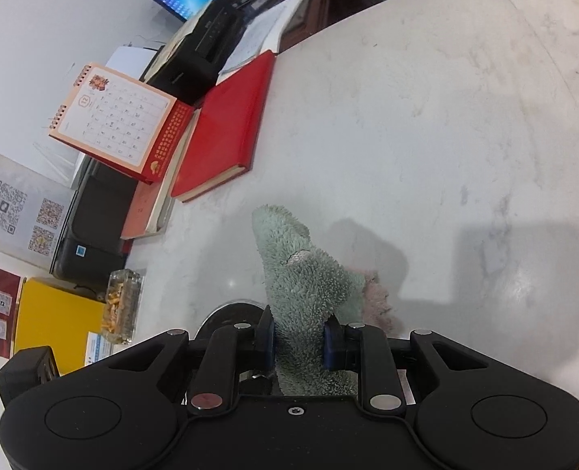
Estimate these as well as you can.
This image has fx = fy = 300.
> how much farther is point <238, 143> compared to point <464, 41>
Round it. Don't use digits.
Seventeen centimetres
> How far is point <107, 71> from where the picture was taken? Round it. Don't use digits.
Forty-four centimetres
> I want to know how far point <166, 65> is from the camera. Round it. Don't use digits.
Sixty-four centimetres
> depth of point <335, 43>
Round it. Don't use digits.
Thirty-six centimetres
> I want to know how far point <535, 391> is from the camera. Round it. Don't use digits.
Five centimetres
